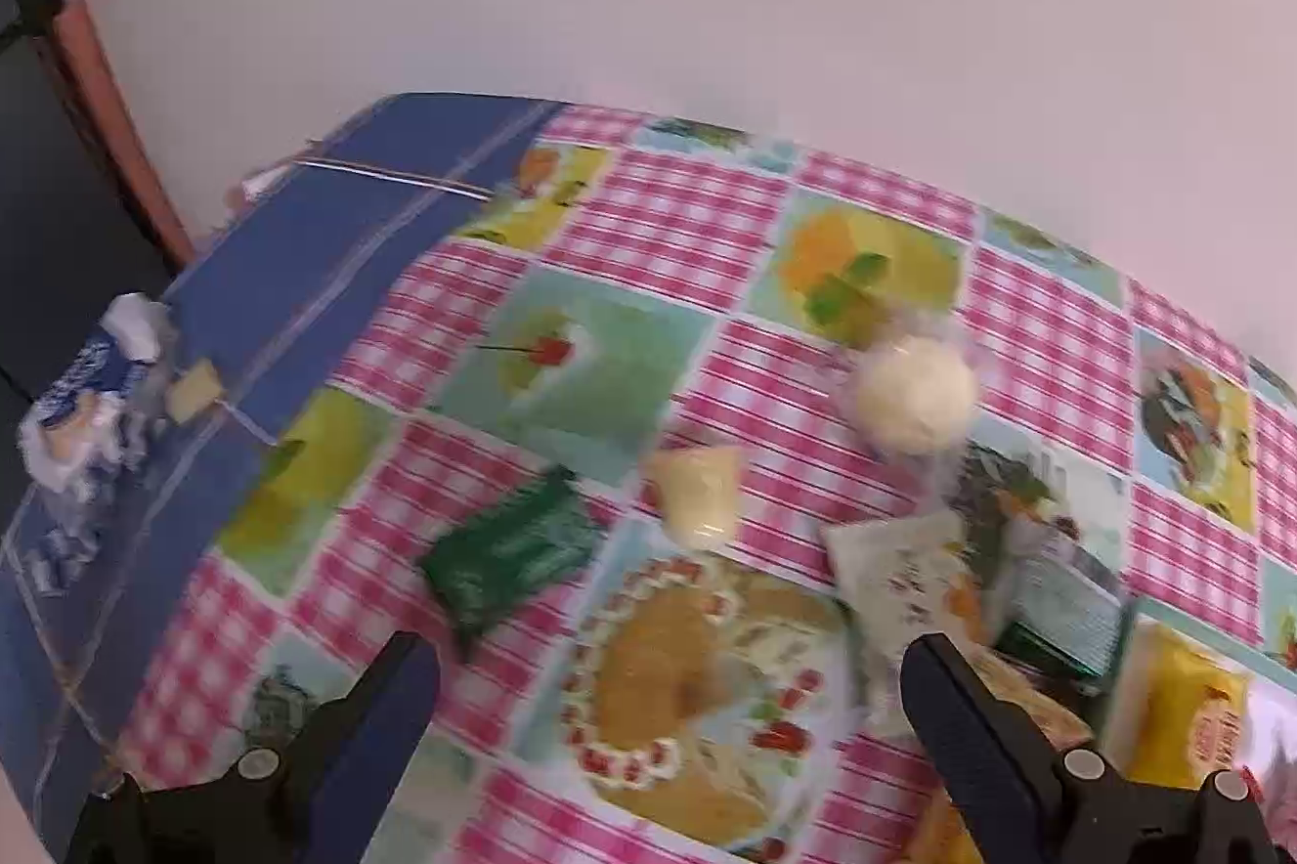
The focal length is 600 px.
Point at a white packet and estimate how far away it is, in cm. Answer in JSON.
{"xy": [904, 594], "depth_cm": 22.2}
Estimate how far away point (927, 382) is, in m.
0.24
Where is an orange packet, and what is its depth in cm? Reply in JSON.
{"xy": [953, 858], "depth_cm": 16.1}
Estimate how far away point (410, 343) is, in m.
0.31
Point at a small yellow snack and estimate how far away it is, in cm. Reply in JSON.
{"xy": [699, 492], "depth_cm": 23.1}
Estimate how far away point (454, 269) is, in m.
0.34
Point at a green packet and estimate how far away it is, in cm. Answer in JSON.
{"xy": [513, 555], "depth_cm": 22.7}
